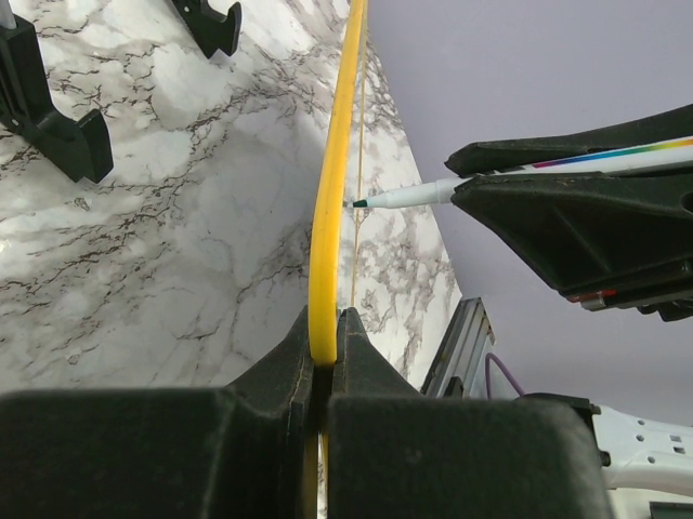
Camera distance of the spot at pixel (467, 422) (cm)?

roughly 3.1 centimetres

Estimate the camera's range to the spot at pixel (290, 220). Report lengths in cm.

roughly 32.6 centimetres

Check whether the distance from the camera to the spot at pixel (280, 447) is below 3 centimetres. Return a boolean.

false

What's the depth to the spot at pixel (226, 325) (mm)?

roughly 248 millimetres

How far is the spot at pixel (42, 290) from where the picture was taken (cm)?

roughly 17.0 centimetres

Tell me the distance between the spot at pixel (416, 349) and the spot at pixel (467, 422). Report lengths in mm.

roughly 453 millimetres

